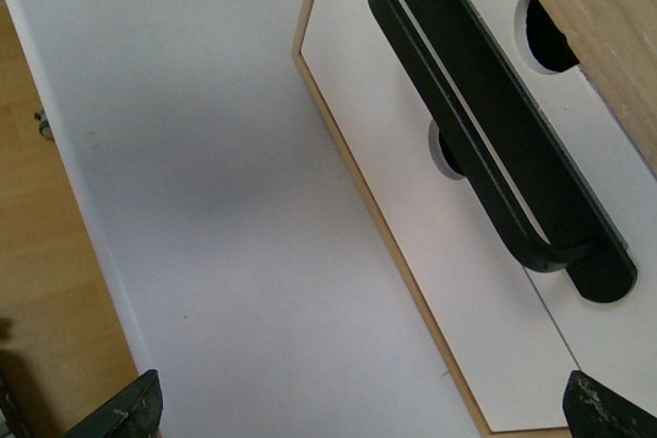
I need to move sideways to line up with the handle at column 498, row 135, and the move is 7.5 cm right.
Counting only the direction the gripper points, the handle at column 498, row 135 is ahead of the jaw tips by 14.6 cm.
